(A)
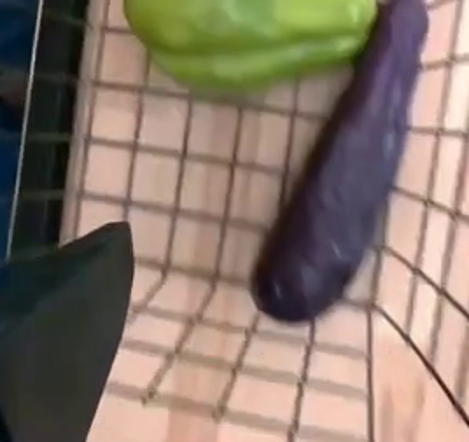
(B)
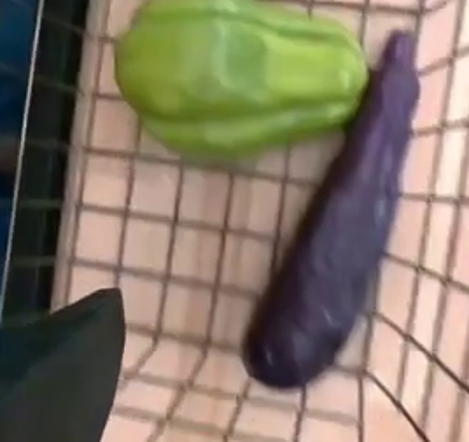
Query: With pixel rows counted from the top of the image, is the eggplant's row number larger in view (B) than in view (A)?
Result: Yes
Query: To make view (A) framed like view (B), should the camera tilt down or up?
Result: Up
